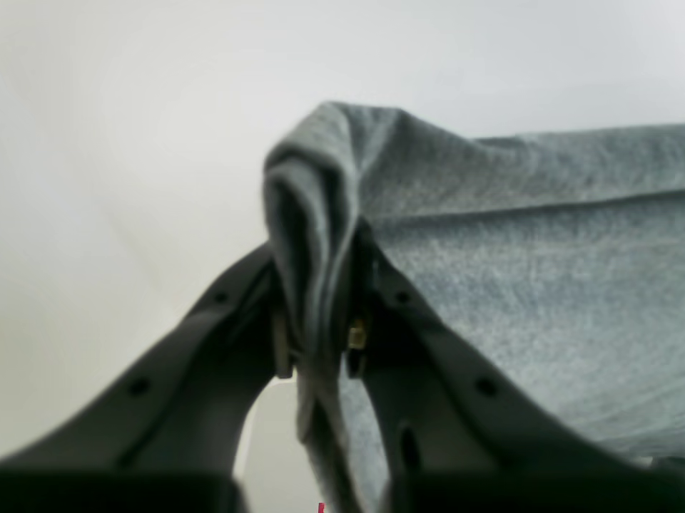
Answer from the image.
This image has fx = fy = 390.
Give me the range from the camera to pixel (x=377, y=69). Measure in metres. Pixel (x=377, y=69) sits about 0.524 m away.
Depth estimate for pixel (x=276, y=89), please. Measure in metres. Pixel (x=276, y=89) sits about 0.541 m away.
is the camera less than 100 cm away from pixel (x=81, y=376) yes
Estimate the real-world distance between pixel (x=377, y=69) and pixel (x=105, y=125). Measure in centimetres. Close to 40.9 cm.
